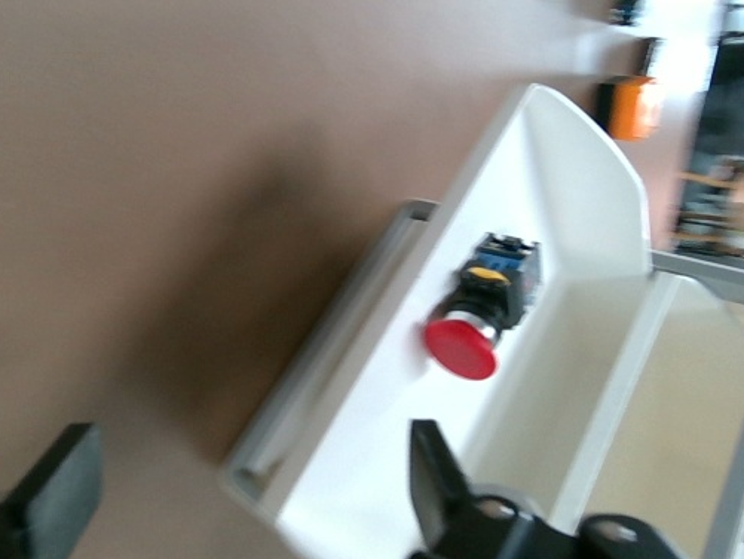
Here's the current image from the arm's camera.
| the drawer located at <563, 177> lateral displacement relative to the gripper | 8 in to the right |
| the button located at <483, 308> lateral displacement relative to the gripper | 5 in to the right |
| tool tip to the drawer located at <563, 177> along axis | 9 in |
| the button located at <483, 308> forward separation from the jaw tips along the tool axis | 6 in |
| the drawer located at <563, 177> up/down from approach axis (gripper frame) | 3 in up |
